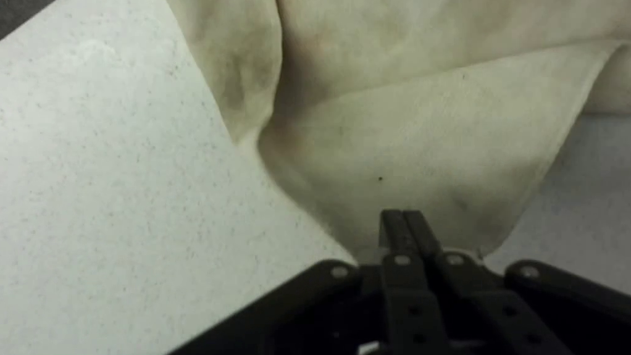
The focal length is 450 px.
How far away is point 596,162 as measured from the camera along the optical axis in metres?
0.255

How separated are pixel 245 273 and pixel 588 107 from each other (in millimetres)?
237

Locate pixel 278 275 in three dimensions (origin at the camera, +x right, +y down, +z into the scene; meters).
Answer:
(-0.026, 0.069, 0.320)

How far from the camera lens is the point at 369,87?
0.823 feet

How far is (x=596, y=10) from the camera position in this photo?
0.706 feet

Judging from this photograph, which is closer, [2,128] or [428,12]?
[428,12]

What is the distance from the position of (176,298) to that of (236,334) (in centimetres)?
27.1

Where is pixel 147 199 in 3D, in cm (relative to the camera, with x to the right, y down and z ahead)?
(-11.7, 1.5, 31.7)

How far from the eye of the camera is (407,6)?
0.231m

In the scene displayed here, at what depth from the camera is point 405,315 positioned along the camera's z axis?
3.78 inches

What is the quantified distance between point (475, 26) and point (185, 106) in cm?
17.5

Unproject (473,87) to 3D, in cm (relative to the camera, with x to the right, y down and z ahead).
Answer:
(7.9, -4.5, 22.8)

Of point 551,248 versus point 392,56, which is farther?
point 551,248

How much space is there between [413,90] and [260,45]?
3.35 inches

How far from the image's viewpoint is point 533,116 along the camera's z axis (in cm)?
21.3

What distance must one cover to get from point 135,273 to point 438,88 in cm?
25.7

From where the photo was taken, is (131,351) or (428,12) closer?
(428,12)

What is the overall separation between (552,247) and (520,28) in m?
0.135

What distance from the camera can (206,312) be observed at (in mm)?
345

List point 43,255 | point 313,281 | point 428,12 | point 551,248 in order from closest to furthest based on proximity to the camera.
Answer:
1. point 313,281
2. point 428,12
3. point 551,248
4. point 43,255

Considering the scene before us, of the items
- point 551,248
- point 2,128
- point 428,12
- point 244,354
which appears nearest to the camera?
point 244,354

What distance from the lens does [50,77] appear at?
29.8 cm

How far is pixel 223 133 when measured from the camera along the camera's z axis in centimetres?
28.8
